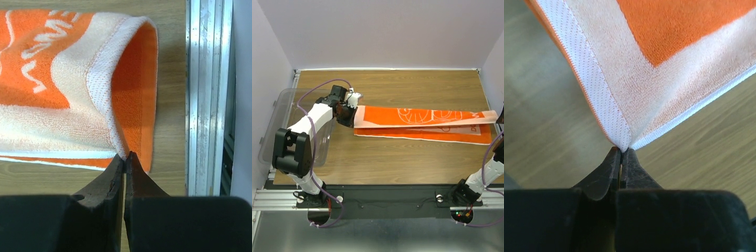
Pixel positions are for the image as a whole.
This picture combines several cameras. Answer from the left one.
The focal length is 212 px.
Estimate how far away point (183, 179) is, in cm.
26.6
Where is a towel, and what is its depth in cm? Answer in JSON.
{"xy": [42, 96], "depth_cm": 18.8}
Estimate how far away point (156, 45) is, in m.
0.211
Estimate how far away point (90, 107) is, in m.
0.161
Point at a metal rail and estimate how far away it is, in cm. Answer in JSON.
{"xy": [208, 96], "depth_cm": 24.7}
